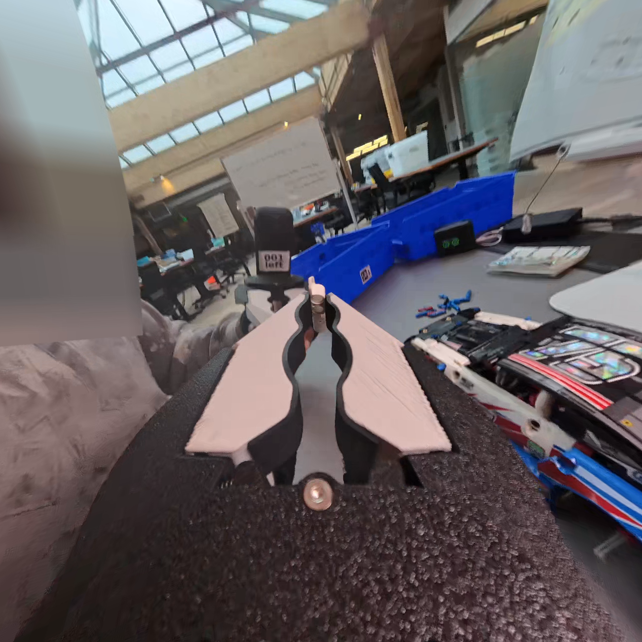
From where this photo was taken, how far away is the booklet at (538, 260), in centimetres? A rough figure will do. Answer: About 40 cm
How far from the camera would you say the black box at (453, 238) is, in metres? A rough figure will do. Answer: About 0.57 m
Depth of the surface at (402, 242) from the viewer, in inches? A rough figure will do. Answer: About 24 in
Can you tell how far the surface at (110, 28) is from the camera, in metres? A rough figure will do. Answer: About 4.05 m
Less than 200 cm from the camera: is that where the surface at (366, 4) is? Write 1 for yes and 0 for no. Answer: 0
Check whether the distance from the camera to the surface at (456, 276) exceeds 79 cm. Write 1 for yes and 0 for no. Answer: 0
